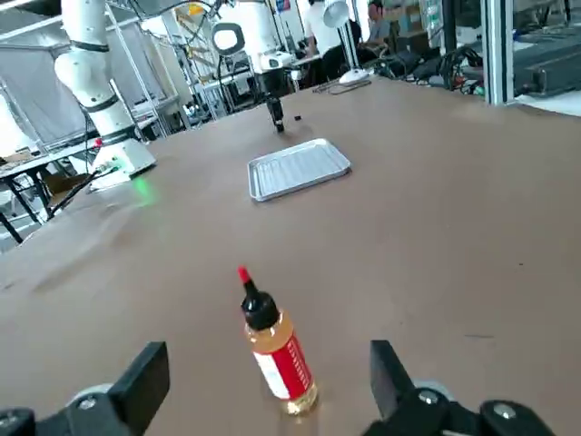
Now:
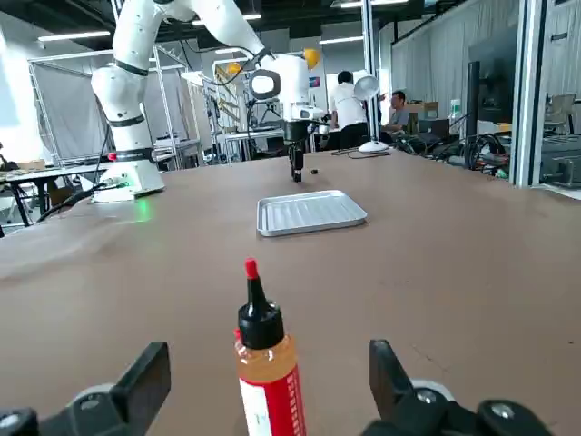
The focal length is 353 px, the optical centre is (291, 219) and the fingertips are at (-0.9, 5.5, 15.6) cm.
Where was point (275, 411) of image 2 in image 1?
[283, 369]
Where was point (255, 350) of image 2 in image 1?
[260, 330]
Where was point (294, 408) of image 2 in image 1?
[297, 363]
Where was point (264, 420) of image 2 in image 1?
[276, 375]
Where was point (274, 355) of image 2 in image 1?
[275, 330]
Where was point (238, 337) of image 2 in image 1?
[246, 322]
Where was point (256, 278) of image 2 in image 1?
[248, 280]
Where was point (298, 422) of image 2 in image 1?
[302, 372]
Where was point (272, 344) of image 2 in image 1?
[272, 323]
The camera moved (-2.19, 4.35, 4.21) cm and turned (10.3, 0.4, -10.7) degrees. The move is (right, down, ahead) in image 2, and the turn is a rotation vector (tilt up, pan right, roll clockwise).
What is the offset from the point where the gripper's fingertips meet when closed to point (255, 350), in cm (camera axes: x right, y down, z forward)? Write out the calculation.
In image 1: (260, 330)
Lens distortion: small
With the camera's turn undone = (260, 330) rotated by (-10.3, -0.4, 10.7) degrees = (227, 396)
Parallax in y = 396 - 350 = 46 px
Pixels from centre = 396 - 219 = 177 px
Depth = (focal length * move down - pixels from centre * move ahead) / parallax = (353 * 4.35 - 177 * 4.21) / 46 = (1535.55 - 745.17) / 46 = 790.38 / 46 = 17.2 cm
Right of the camera = (x - centre x) * depth / focal length = (255 - 291) * 17.2 / 353 = -1.8 cm
Down from the camera = (y - centre y) * depth / focal length = (350 - 219) * 17.2 / 353 = 6.4 cm
Offset = (right, down, depth) - fingertips = (-1.8, 6.4, 17.2) - (-0.9, 5.5, 15.6) = (-0.9, 0.9, 1.6) cm
Between the fingers? no
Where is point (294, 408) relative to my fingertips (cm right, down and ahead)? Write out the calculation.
In image 1: (297, 363)
Lens distortion: small
With the camera's turn undone = (297, 363) rotated by (-10.3, -0.4, 10.7) degrees = (259, 442)
Parallax in x = 259 - 294 = -35 px
Pixels from centre = 259 - 291 = -32 px
Depth = (focal length * move right - pixels from centre * move ahead) / parallax = (353 * (-2.19) - (-32) * 4.21) / (-35) = (-773.07 - (-134.72)) / (-35) = -638.35 / (-35) = 18.2 cm
Right of the camera = (x - centre x) * depth / focal length = (294 - 291) * 18.2 / 353 = 0.2 cm
Down from the camera = (y - centre y) * depth / focal length = (408 - 219) * 18.2 / 353 = 9.7 cm
Offset = (right, down, depth) - fingertips = (0.2, 9.7, 18.2) - (-0.9, 5.5, 15.6) = (1.1, 4.2, 2.6) cm
Between the fingers? no
